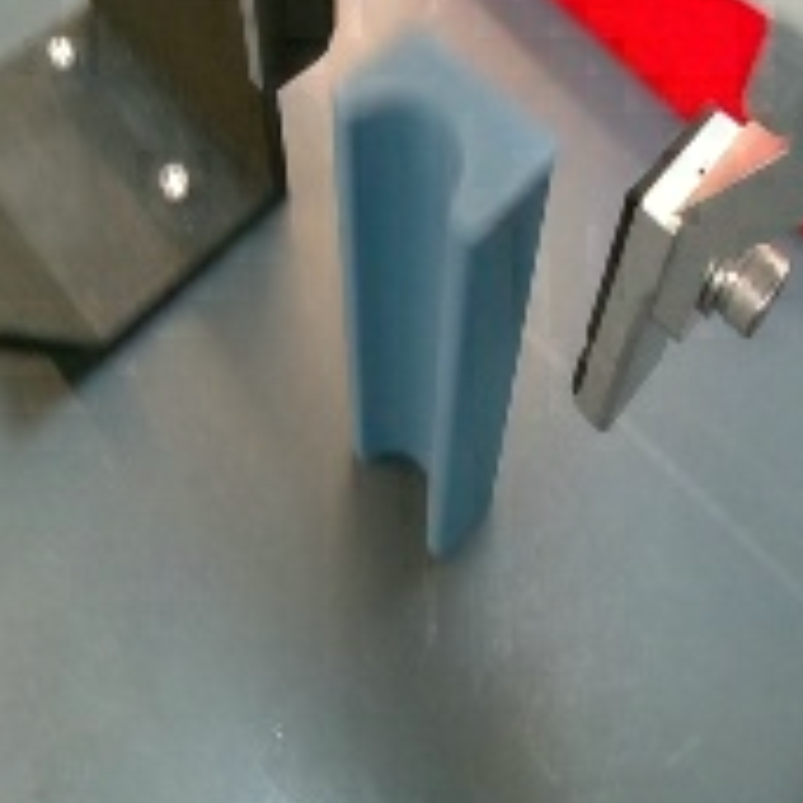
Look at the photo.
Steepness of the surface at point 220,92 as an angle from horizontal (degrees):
90
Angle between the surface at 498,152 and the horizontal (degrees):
1
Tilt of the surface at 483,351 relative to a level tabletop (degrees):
89
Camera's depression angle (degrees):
58
